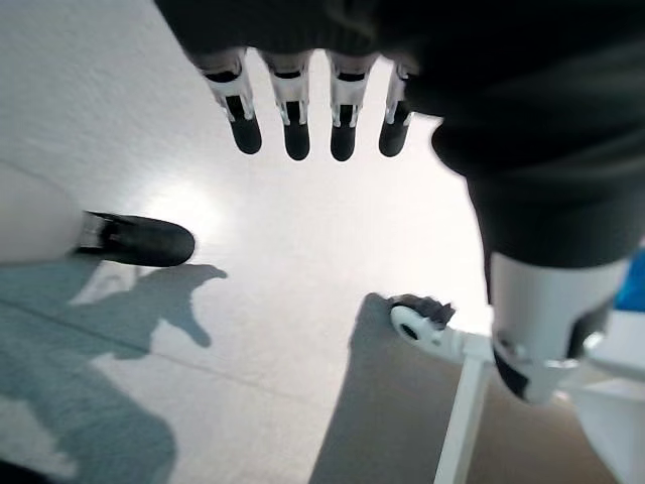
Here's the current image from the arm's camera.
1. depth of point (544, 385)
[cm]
The depth is 9.6 centimetres.
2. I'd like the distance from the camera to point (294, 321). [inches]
20.9 inches.
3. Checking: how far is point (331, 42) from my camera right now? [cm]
Roughly 7.3 centimetres.
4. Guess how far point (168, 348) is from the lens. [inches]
Point (168, 348) sits about 18.7 inches away.
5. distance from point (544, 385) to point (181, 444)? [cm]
Around 52.7 centimetres.
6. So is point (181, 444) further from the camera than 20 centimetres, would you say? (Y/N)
Y.
